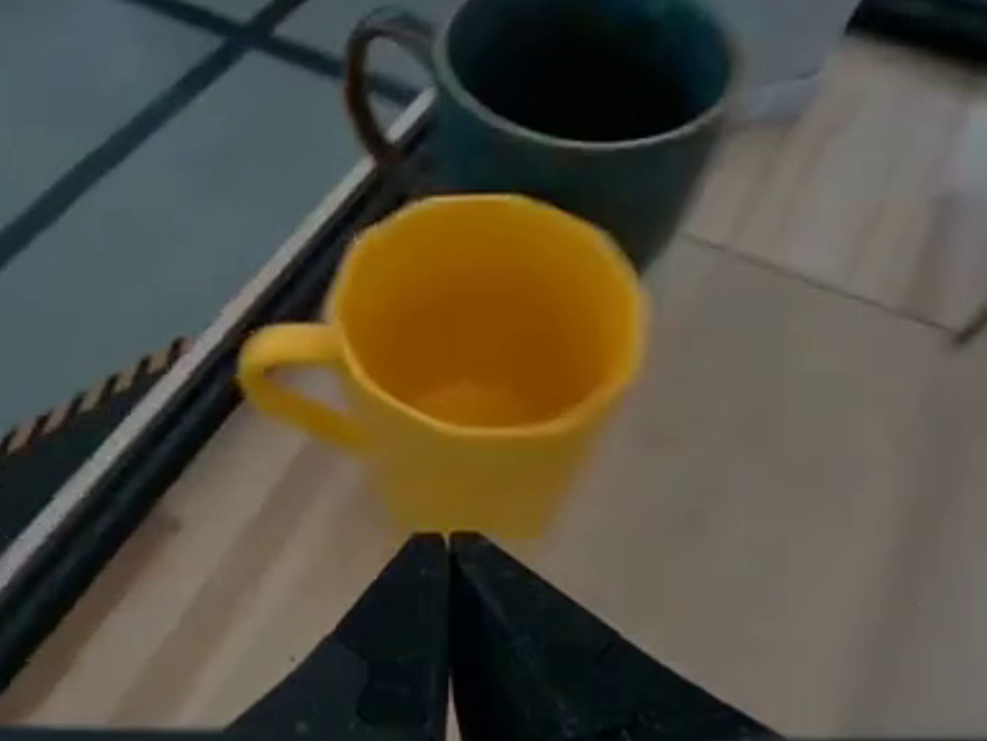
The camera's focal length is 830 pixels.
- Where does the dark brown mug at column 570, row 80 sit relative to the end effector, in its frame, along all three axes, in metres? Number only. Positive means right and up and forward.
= (0.059, 0.074, 0.236)
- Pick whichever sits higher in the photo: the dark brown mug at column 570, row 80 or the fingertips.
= the dark brown mug at column 570, row 80
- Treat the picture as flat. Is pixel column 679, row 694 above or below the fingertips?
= below
